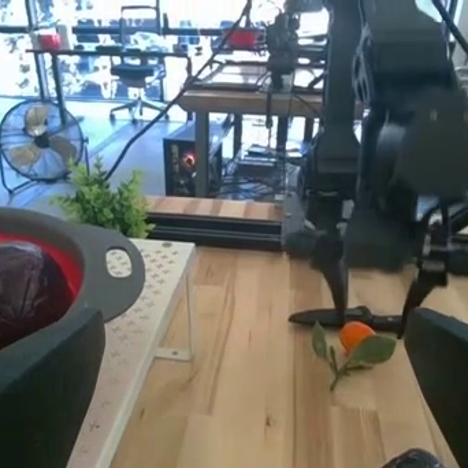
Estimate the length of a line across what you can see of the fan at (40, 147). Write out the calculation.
Physical size: about 57.1 cm
Edge pixels: (28, 100), (49, 180)
Size in the image = sqrt((49 - 28)^2 + (180 - 100)^2) = 83 px
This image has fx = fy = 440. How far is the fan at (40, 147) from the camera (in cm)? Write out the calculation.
Depth = focal length * physical size / size in the image = 440 * 57.1 / 83 = 302.7 cm
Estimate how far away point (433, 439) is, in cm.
38.8
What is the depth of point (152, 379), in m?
0.453
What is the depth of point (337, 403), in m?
0.424
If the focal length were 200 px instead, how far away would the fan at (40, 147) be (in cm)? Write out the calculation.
Depth = focal length * physical size / size in the image = 200 * 57.1 / 83 = 137.6 cm
